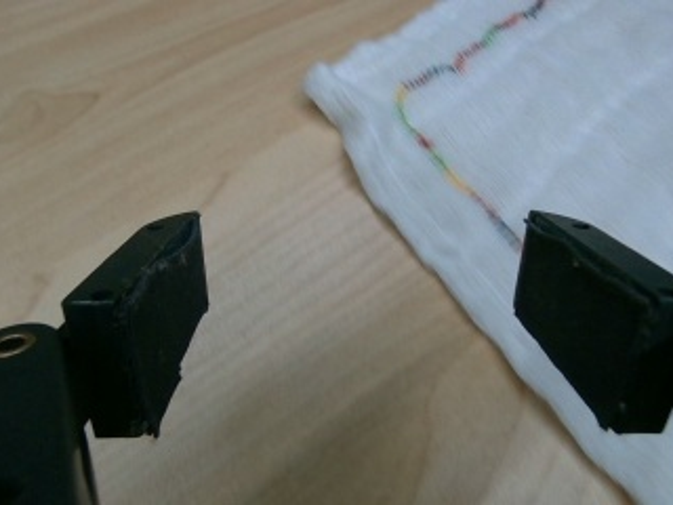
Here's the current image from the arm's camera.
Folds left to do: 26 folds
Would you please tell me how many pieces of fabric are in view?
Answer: One.
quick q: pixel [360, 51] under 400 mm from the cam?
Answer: Yep.
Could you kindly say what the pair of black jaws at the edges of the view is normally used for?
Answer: Gripping and picking up objects.
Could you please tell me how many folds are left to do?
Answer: 26 folds.
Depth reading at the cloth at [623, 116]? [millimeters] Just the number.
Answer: 186
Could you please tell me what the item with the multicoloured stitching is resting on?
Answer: The white cloth is lying on a wooden surface.
